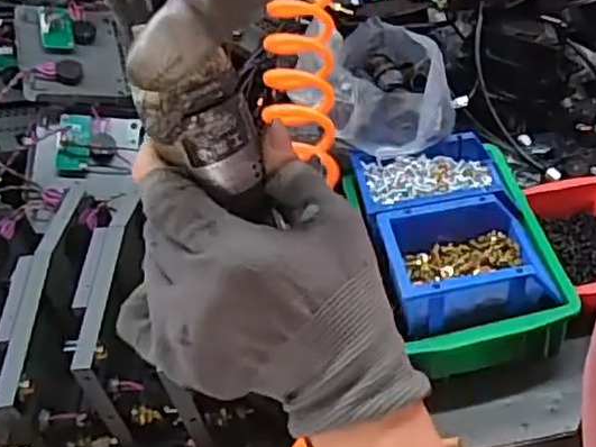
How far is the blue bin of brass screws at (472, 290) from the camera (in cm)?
65.6
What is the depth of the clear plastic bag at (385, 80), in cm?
77.0
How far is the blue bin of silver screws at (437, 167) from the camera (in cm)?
73.7
